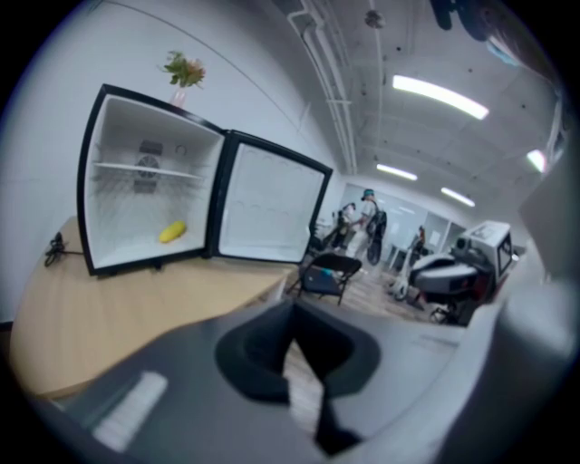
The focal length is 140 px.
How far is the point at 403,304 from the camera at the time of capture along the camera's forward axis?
1.990 m

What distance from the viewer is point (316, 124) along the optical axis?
219.1 centimetres

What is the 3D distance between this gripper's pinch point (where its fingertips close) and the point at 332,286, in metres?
1.253

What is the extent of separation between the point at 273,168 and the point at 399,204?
4.862 metres

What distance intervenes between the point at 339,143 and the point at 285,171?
4.256 meters

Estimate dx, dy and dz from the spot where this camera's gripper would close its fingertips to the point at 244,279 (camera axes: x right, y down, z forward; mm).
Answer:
(-172, 113, 337)

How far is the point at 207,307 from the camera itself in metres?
0.286

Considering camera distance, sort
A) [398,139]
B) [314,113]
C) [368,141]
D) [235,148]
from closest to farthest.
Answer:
[235,148] < [314,113] < [398,139] < [368,141]

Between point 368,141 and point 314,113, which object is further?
point 368,141

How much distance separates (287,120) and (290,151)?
163.1 cm

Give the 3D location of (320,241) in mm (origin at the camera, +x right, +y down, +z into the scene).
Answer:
(583, 192, 2693)

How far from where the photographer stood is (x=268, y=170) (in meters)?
0.451

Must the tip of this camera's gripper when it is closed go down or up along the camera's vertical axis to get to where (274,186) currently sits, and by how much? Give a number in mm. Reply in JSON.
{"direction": "up", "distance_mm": 219}

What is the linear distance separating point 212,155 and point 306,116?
7.360 feet

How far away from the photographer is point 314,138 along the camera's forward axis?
2270 mm

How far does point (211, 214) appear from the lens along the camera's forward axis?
0.433m

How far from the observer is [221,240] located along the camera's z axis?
0.433 meters

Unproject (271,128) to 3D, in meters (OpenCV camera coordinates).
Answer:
(-0.233, -1.218, 1.366)

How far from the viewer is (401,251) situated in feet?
12.186

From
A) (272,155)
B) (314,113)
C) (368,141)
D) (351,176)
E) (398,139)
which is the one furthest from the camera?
(351,176)

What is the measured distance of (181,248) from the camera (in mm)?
399

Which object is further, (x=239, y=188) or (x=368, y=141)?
(x=368, y=141)

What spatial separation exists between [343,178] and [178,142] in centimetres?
530.6

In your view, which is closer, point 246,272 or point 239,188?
point 239,188

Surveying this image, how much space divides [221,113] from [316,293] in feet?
5.674

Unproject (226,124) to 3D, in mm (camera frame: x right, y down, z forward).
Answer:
(-559, -924, 928)

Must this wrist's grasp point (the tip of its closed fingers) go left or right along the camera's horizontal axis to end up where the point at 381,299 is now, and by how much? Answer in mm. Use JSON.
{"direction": "right", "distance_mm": 1567}
